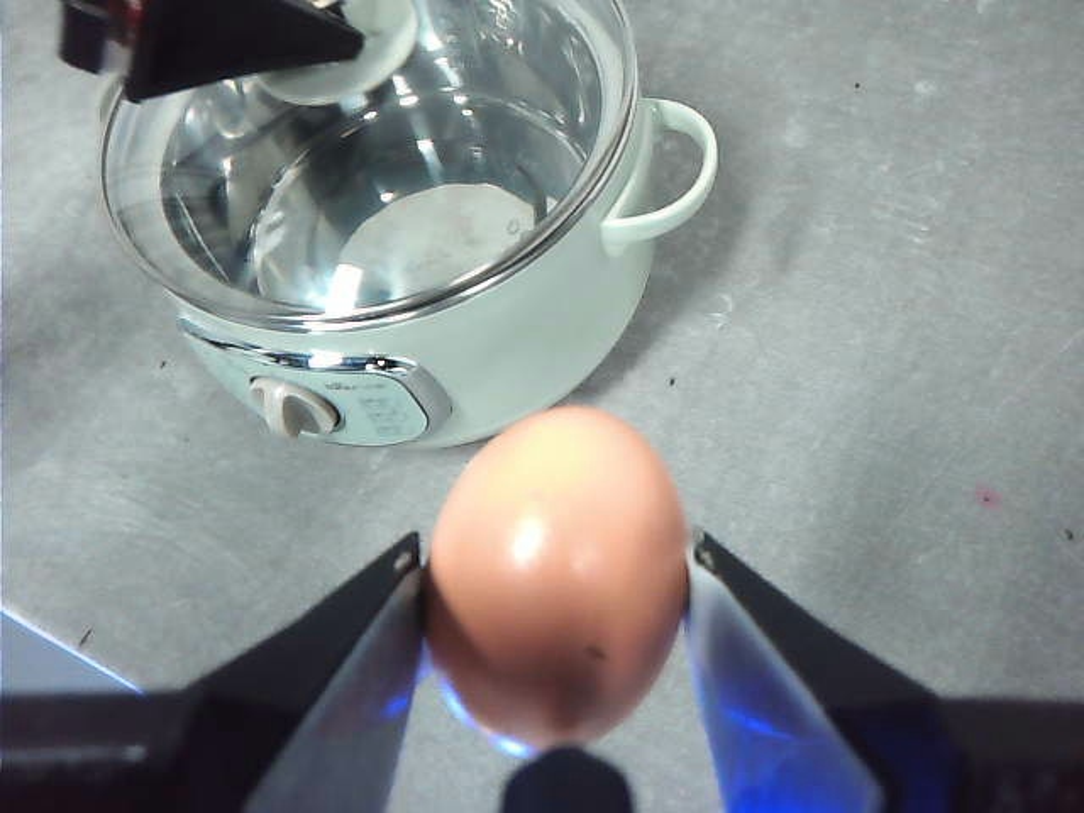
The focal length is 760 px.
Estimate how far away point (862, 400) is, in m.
0.40
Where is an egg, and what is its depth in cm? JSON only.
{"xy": [554, 575], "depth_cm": 10.5}
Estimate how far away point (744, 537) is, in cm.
37.2
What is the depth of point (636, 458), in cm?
11.9
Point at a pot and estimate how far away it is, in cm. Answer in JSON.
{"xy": [403, 261], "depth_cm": 44.5}
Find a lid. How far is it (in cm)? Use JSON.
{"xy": [307, 199], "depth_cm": 45.3}
